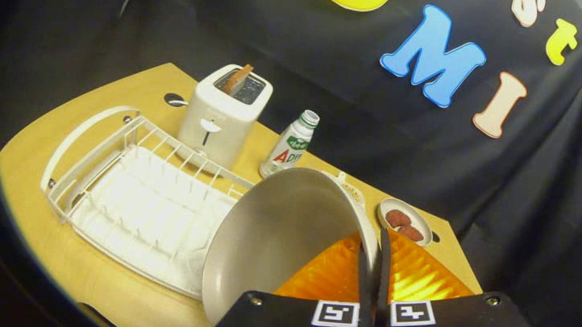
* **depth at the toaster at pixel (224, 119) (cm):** 42.7
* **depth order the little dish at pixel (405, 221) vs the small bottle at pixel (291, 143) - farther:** little dish
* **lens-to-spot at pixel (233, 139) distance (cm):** 45.6
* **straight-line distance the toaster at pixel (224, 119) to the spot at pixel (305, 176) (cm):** 27.1
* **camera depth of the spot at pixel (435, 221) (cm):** 83.5
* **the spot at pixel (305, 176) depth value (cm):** 20.3
